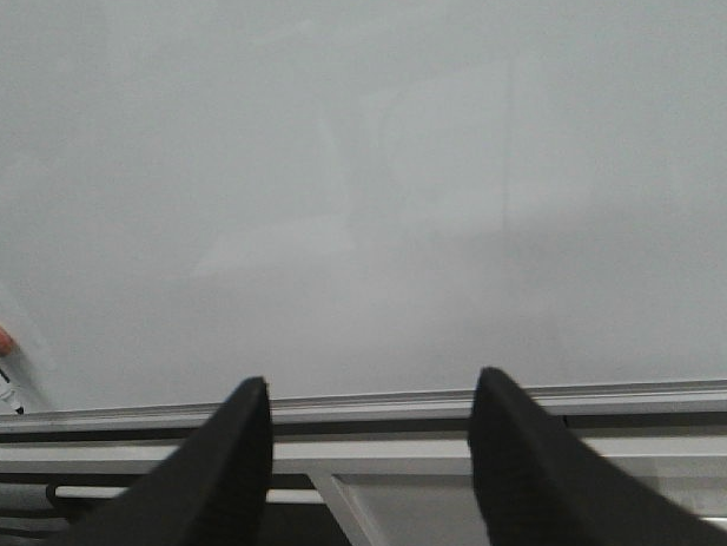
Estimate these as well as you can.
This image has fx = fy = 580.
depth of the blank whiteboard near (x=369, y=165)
Roughly 27.4 cm.
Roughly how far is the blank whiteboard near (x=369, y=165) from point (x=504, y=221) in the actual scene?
I'd say 7.0 cm.
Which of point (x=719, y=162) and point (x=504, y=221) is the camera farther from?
Point (x=504, y=221) is more distant.
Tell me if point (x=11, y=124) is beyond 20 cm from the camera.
Yes
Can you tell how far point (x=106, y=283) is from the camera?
It's roughly 36.9 cm from the lens.
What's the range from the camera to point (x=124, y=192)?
Approximately 32.3 cm.
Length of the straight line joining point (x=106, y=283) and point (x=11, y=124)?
Around 10.6 cm.
